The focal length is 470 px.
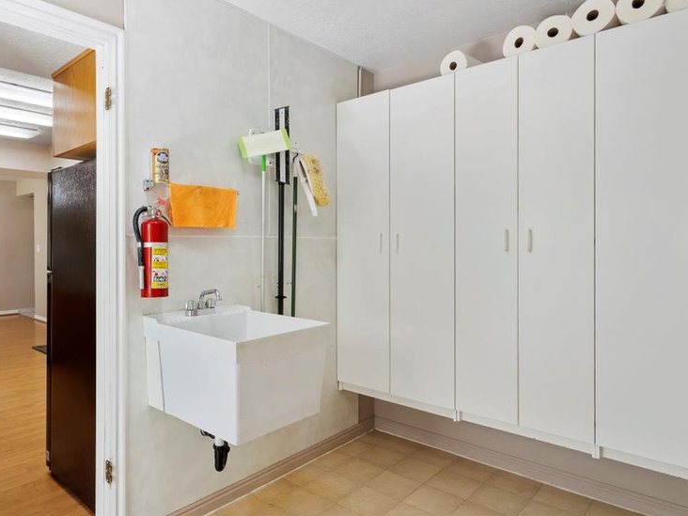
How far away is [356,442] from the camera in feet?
10.5

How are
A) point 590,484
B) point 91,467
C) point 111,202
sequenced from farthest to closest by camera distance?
point 590,484, point 91,467, point 111,202

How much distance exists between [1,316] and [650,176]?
9.42 m

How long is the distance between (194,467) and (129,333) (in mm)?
759

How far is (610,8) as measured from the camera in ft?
7.10

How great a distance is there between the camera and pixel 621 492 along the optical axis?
2.55 meters

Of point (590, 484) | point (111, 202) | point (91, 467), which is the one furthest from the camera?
point (590, 484)

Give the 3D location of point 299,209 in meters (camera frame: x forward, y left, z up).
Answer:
(2.81, 0.28, 0.30)

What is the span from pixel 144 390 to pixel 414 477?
1.60m

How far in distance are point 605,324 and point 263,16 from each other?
7.44ft

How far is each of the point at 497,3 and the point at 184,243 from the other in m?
2.01

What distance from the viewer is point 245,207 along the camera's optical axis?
2.49m

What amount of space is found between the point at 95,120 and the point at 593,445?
2759mm

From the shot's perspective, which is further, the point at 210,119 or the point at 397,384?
the point at 397,384

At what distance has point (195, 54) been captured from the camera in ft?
7.12

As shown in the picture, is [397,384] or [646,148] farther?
[397,384]

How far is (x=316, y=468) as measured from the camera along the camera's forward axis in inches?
110

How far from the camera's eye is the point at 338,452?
3024 millimetres

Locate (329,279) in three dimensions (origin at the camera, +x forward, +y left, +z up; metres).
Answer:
(3.04, 0.11, -0.14)

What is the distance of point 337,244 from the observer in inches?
122

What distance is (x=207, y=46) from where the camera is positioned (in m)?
2.23

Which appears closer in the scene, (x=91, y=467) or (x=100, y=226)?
(x=100, y=226)

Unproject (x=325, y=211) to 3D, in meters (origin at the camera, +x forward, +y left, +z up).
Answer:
(3.05, 0.13, 0.31)
